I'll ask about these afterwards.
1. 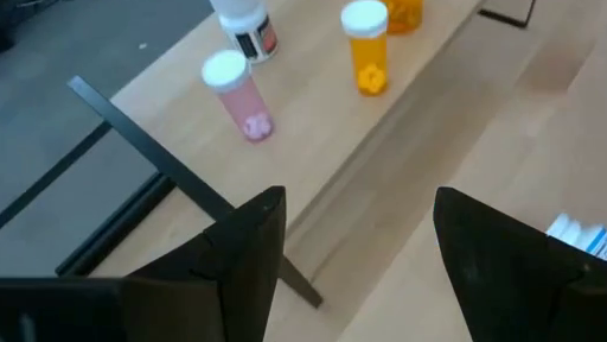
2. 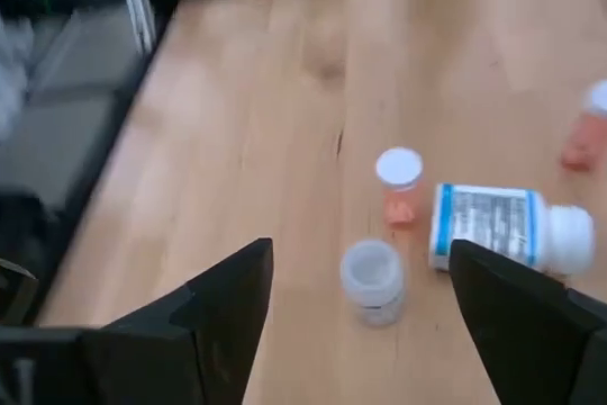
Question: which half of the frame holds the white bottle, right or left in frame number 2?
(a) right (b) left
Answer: a

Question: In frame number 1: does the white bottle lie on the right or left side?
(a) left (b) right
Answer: b

